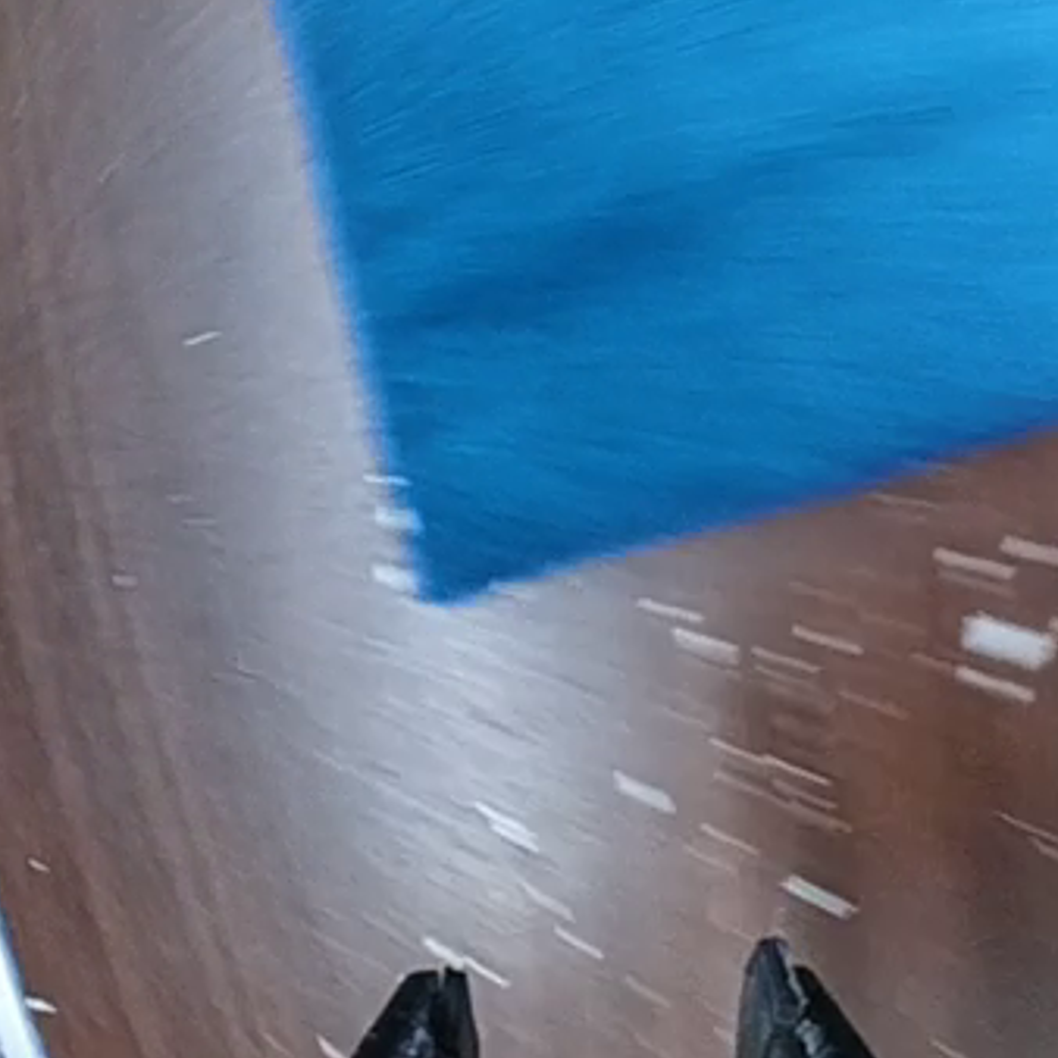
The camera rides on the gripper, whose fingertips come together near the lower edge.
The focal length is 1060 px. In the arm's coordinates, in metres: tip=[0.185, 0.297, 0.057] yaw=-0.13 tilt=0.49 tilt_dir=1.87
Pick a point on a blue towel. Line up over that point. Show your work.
Blue towel: pixel (831, 98)
Going straight down, the gripper lands at: (688, 845)
Gap right in the picture ≈ 0.022 m
Gap up in the picture ≈ 0.100 m
Picture right, in the arm's axes = (cos(yaw), sin(yaw)) = (cos(-0.13), sin(-0.13)) = (0.992, -0.130)
Picture up, in the arm's axes = (-sin(yaw), cos(yaw)) = (0.130, 0.992)
Move = gap right * picture right + gap up * picture up = 0.022 * (0.992, -0.130) + 0.100 * (0.130, 0.992) = (0.035, 0.096) m
New position = tip + move = (0.185, 0.297) + (0.035, 0.096) = (0.220, 0.393) m
Distance to move = sqrt(0.035^2 + 0.096^2) = 0.102 m
Lined up already (within 0.02 m)? 0.102 >= 0.02, so no
